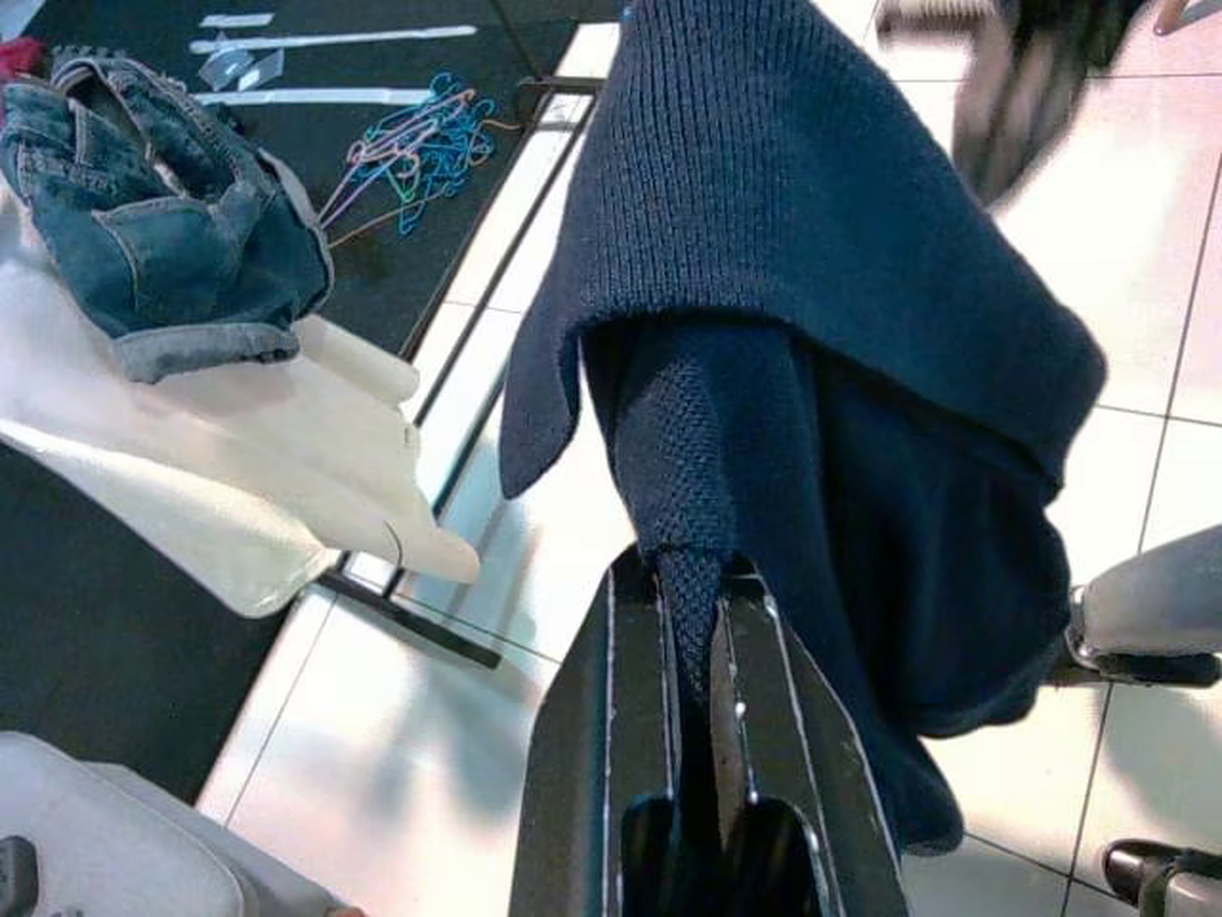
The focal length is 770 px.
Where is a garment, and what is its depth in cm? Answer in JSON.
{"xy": [184, 239], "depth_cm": 64.1}
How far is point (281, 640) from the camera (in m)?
1.336
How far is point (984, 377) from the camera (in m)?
0.135
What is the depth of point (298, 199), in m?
0.855
